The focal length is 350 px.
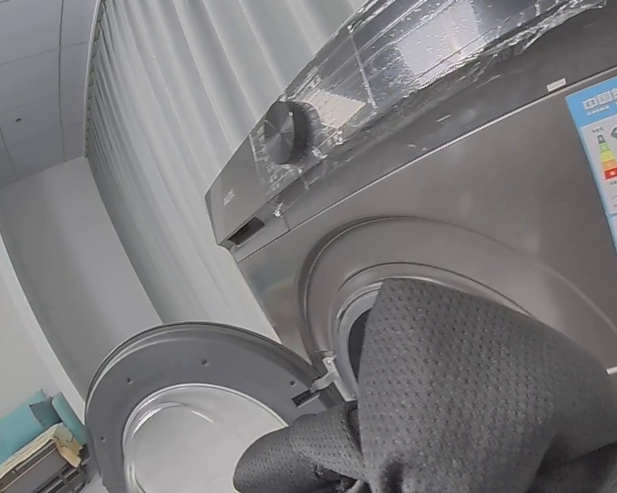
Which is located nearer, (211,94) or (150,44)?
(211,94)

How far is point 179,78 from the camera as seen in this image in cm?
157.9

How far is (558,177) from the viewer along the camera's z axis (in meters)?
0.168

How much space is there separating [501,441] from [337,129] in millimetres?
267

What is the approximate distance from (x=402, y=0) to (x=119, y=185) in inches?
142.18

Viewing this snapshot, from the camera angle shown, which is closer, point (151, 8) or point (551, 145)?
point (551, 145)

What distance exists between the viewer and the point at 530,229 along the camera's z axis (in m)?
0.195

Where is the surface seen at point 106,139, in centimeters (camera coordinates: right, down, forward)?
(-194.8, -100.8, 319.2)

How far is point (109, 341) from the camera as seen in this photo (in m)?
3.698

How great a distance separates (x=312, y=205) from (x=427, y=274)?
13.7 centimetres

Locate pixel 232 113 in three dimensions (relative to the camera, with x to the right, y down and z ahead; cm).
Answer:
(-29.9, -49.8, 131.6)

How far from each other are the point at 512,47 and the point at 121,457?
28.28 inches

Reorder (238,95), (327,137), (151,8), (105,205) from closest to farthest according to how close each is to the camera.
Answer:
(327,137)
(238,95)
(151,8)
(105,205)

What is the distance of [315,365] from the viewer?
53.7cm

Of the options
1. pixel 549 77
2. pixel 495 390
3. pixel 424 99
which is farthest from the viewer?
pixel 424 99

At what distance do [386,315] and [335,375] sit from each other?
1.533 feet

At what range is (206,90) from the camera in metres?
1.423

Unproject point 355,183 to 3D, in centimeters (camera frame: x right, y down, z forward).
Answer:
(3.9, -5.5, 29.9)

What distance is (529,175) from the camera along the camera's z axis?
0.182m

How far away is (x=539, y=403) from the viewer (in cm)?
5.4

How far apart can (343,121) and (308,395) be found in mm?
385

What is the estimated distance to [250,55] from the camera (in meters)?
1.132
